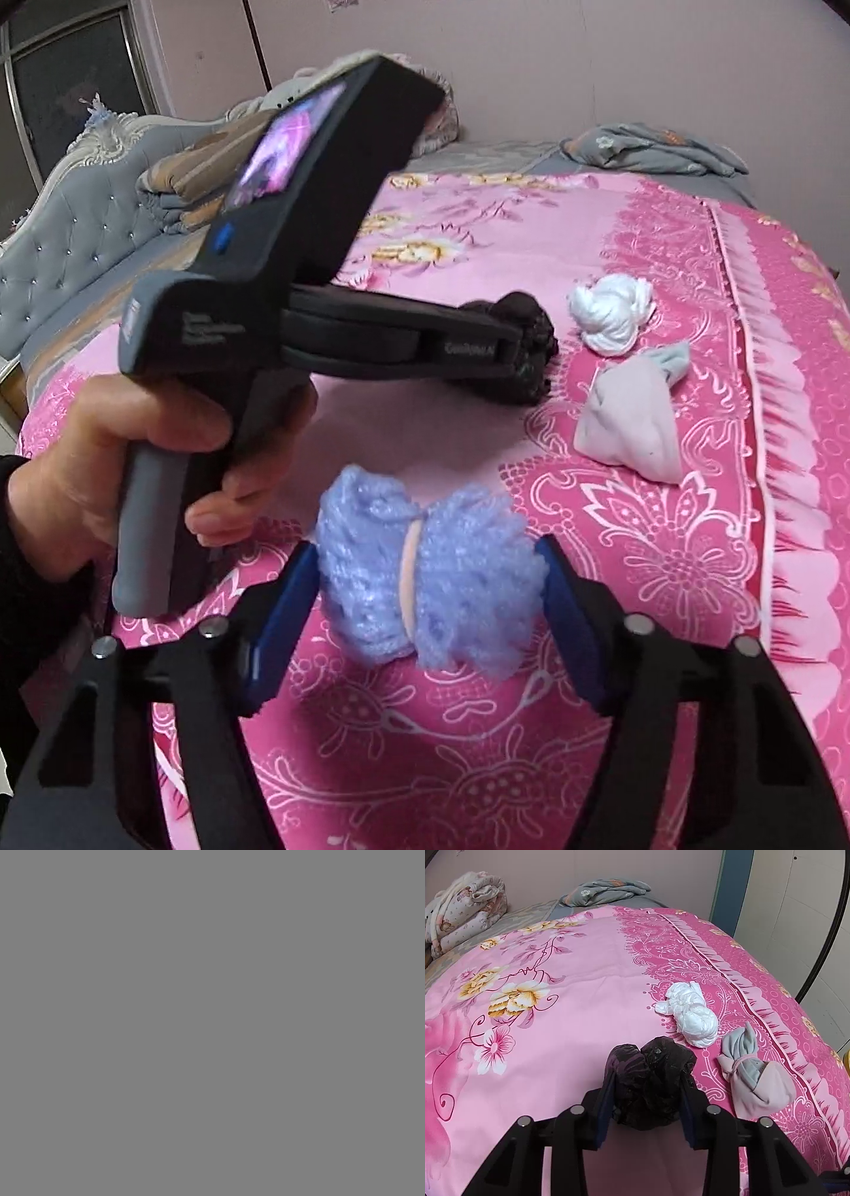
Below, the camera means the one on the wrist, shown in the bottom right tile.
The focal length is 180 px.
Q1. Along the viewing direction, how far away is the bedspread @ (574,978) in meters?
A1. 0.235m

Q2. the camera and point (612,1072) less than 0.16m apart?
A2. yes

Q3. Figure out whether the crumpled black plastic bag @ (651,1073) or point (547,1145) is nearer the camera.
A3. point (547,1145)

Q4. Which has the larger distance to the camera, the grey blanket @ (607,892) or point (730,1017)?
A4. the grey blanket @ (607,892)

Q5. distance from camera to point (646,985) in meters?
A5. 0.224m

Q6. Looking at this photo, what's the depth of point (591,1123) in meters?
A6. 0.070m

